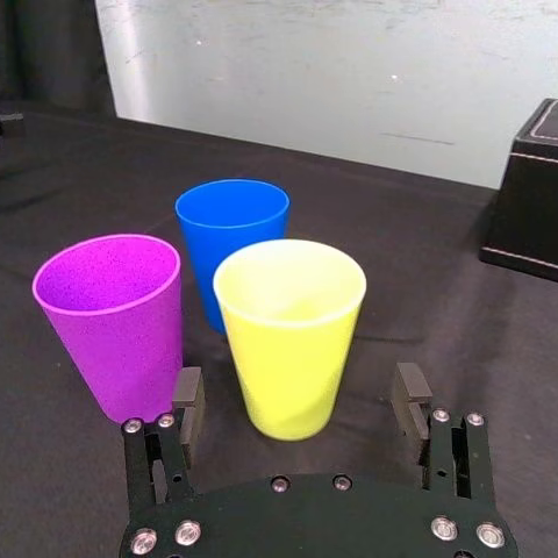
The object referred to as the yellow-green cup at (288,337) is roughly 3.6 in long.
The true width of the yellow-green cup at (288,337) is 2.1 in.
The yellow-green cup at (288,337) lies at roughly 6.6 in from the camera.
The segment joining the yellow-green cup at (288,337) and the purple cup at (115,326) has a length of 2.8 in.
